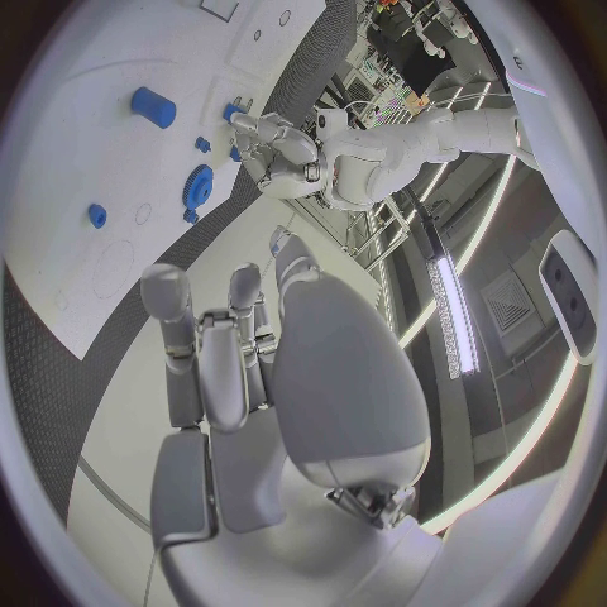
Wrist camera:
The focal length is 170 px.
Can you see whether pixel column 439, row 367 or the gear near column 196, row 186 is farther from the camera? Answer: pixel column 439, row 367
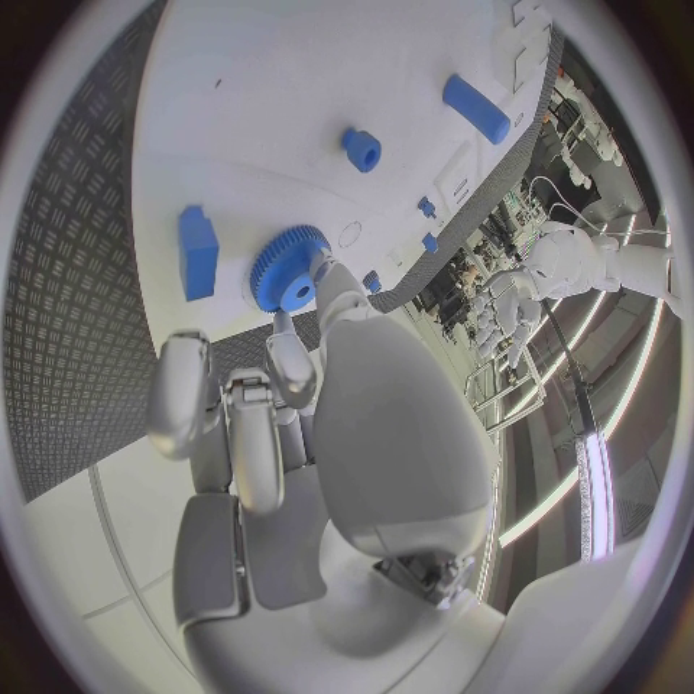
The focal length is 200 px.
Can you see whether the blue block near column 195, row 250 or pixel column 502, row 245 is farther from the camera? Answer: pixel column 502, row 245
